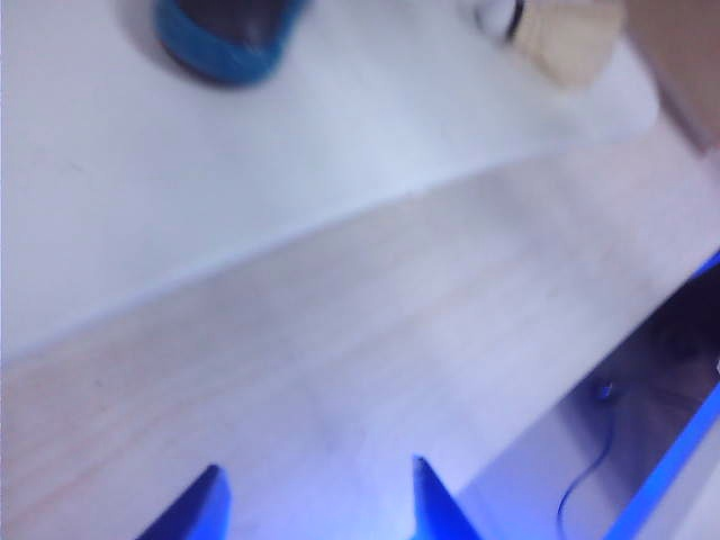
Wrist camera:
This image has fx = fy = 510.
The mouse @ <225, 41> is at a depth of 209 millimeters.
Compared with the fingertips, the mouse @ <225, 41> sits off to the side by 51 millimeters to the left.
